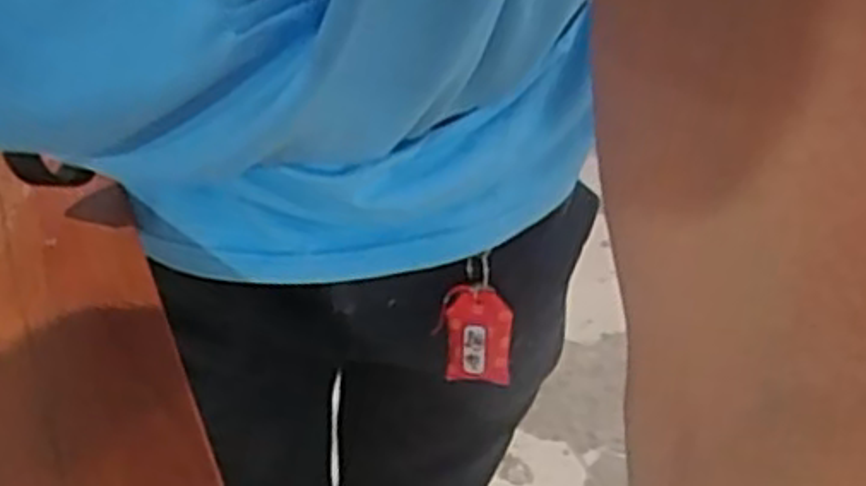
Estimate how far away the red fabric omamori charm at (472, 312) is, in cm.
67.7
